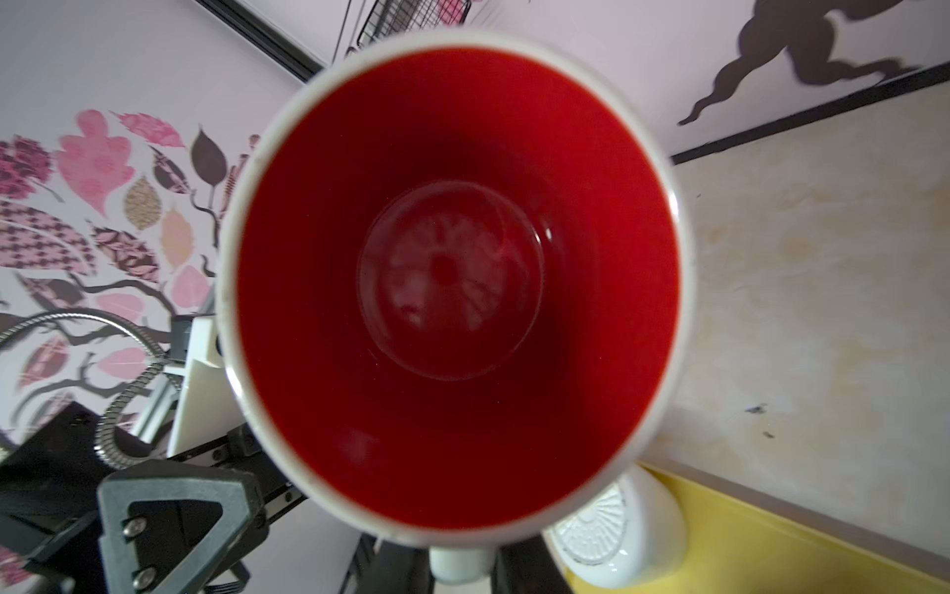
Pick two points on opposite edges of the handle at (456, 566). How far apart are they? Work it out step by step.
Physical size ≈ 1.2 cm
Endpoints: (430, 566), (492, 566)
Size in the image = 492 − 430 = 62 px
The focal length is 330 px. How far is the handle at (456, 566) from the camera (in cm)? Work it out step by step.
Distance from the camera = focal length × physical size / size in the image = 330 × 1.2 / 62 = 6.4 cm
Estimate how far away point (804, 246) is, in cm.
30.4
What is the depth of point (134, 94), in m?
0.530
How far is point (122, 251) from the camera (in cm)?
52.4
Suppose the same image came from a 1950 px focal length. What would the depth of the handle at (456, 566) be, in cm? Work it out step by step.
Distance from the camera = focal length × physical size / size in the image = 1950 × 1.2 / 62 = 37.7 cm
